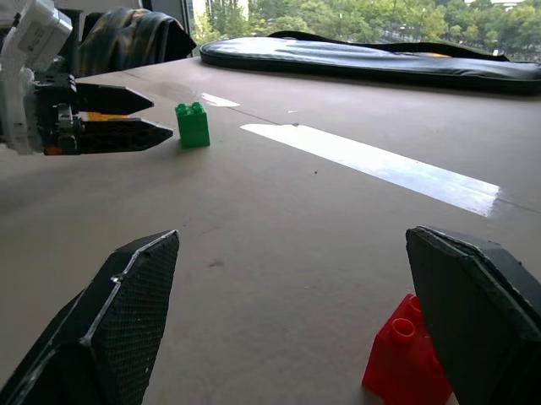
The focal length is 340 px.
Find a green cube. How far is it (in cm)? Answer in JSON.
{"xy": [192, 117], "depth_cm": 36.3}
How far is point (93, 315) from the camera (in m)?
0.06
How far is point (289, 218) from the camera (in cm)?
26.9
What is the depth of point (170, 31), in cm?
103.0
